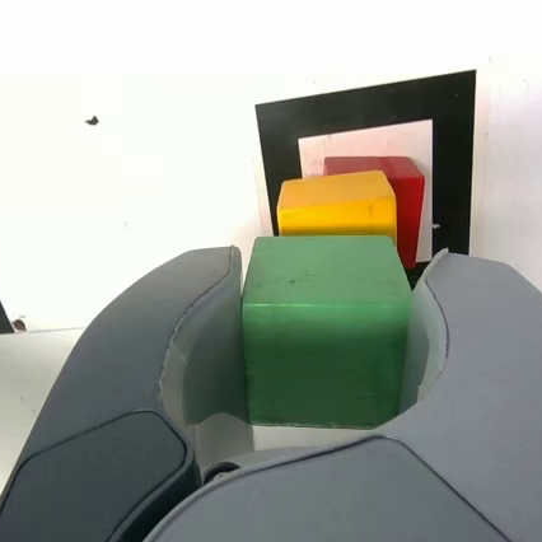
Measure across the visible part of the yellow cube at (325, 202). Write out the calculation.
Actual size ≈ 3.9 cm
Edges: (279, 200), (395, 206)
Size in pixels = √((395 - 279)² + (206 - 200)²) = 116 px
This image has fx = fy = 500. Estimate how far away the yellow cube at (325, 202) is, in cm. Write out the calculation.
Depth = focal length · actual size / size in pixels = 500 · 3.9 / 116 = 16.8 cm
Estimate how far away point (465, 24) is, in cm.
20.7
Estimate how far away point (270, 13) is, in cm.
21.3
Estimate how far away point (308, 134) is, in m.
0.234
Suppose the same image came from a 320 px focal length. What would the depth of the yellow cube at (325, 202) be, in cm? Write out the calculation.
Depth = focal length · actual size / size in pixels = 320 · 3.9 / 116 = 10.8 cm
